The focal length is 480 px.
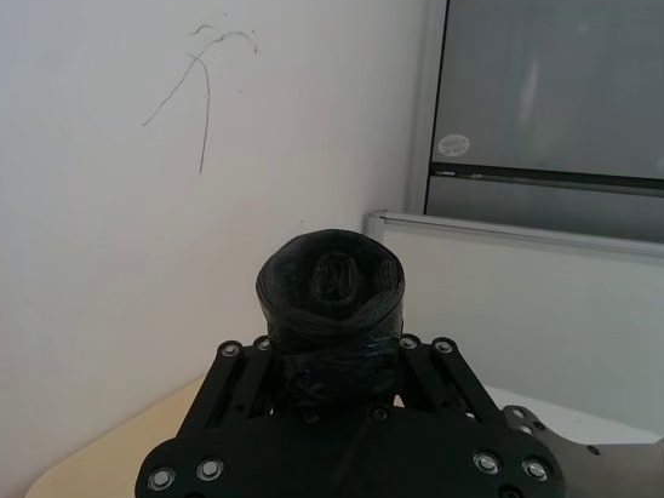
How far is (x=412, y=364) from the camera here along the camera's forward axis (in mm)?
147

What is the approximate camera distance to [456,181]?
45.72 inches

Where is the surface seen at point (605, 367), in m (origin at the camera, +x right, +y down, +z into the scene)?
(0.459, 0.200, 0.806)

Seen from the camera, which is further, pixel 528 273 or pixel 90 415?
pixel 528 273

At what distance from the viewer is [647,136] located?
38.75 inches

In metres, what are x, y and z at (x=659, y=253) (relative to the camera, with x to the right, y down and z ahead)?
(0.512, 0.008, 0.753)

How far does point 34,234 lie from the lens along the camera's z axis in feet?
1.083

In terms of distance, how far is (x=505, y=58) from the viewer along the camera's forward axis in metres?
1.062

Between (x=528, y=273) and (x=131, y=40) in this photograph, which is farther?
(x=528, y=273)

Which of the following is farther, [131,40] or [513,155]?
[513,155]

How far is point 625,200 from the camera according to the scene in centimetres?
102.5

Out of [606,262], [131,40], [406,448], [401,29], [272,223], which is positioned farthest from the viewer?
[401,29]

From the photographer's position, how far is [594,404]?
0.821m

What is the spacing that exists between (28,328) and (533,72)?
1.063 m

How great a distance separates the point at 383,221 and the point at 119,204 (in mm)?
595

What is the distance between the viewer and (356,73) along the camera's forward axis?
75.8cm

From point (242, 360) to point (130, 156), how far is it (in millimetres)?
299

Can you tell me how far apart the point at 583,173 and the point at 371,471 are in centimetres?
110.4

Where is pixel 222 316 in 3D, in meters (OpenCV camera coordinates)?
(-0.131, 0.081, 0.567)

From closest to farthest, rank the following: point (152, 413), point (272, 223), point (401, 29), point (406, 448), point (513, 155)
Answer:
point (406, 448) → point (152, 413) → point (272, 223) → point (401, 29) → point (513, 155)

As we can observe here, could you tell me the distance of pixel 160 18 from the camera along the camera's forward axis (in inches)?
15.28

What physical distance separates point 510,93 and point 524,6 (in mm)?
179

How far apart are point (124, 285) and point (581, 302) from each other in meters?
0.718
